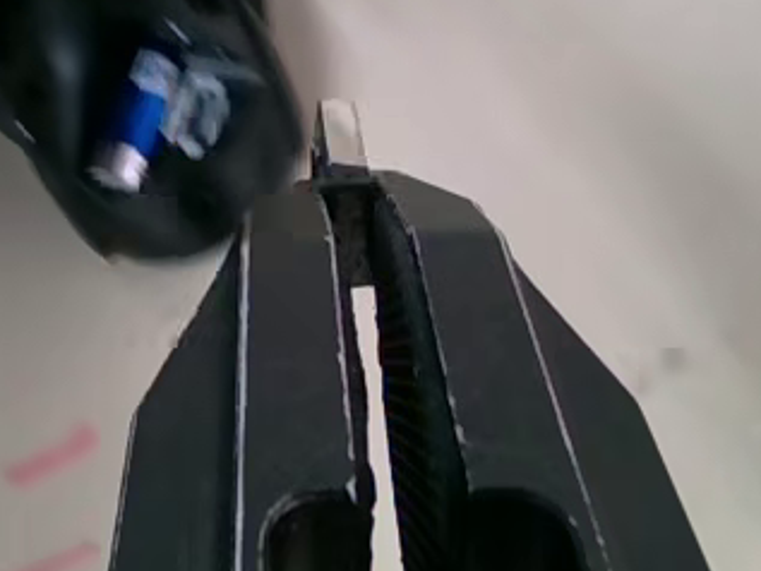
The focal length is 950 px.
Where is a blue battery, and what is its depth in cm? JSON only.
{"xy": [128, 149], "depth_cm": 20.1}
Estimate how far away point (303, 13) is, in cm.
22.8
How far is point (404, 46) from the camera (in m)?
0.220
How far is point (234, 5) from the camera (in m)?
0.206
